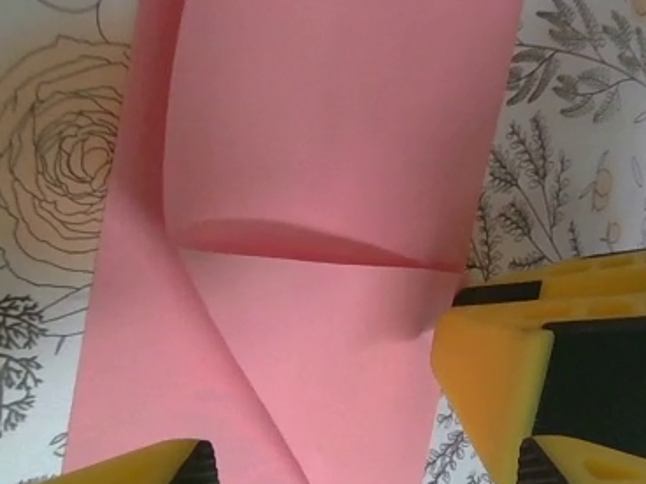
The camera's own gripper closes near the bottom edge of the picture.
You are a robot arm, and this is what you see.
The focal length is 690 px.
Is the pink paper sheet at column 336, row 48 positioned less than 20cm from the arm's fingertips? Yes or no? yes
